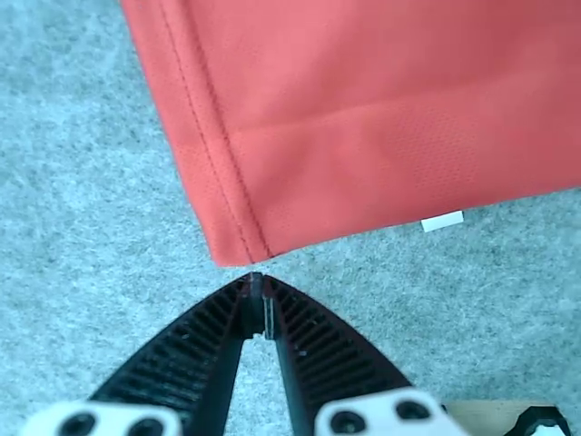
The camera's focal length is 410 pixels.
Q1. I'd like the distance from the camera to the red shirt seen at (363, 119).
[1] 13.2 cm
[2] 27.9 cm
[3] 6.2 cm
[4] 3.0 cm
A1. 1

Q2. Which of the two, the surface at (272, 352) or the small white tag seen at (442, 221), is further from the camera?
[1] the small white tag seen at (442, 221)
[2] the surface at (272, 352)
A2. 2

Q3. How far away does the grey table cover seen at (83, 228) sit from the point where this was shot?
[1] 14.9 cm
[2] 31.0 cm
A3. 1

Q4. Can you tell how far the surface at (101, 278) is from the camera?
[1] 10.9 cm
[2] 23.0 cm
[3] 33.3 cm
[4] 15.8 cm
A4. 4

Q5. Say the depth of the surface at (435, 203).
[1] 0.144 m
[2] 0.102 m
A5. 1

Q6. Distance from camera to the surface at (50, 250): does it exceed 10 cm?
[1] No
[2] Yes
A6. 2

